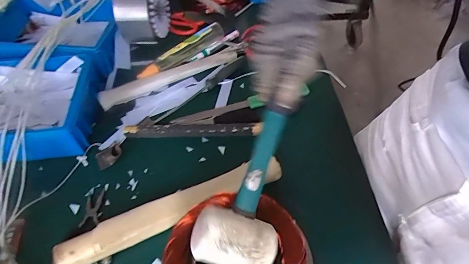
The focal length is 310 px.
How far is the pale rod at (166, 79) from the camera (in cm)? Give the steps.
Edges: (99, 102), (234, 49)
Physical size ~ 30.8 cm
Size in pixels = sqrt((234 - 99)**2 + (102 - 49)**2) = 145 px
Depth = focal length * physical size / size in pixels = 310 * 30.8 / 145 = 65.8 cm
